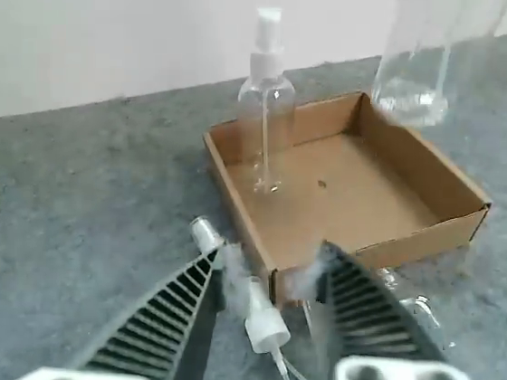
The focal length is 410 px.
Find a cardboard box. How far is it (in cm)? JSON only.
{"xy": [369, 188], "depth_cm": 34.1}
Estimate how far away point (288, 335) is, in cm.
24.2
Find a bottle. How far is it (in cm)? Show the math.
Pixel: (267, 98)
Edge pixels: (238, 100), (294, 100)
Size in pixels = 294 - 238 = 56 px
True size ~ 4.1 cm
Distance = focal length * true size / size in pixels = 410 * 4.1 / 56 = 30.0 cm
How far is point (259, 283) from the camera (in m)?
0.26
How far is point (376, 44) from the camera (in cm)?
48.5
